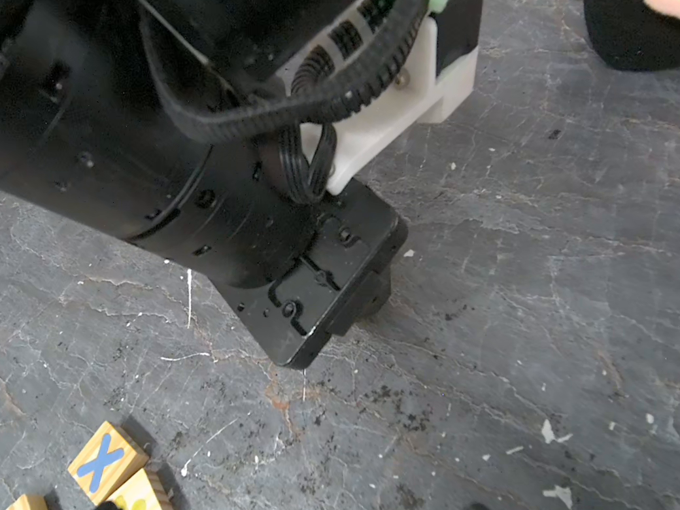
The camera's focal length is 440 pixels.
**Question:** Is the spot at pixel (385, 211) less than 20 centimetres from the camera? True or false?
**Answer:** True

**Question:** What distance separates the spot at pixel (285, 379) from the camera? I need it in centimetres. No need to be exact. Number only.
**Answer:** 24

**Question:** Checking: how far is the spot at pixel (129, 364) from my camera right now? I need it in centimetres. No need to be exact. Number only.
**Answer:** 26

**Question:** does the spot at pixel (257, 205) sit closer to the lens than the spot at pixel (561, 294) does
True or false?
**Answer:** True

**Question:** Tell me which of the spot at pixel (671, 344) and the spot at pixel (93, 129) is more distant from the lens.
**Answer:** spot at pixel (671, 344)

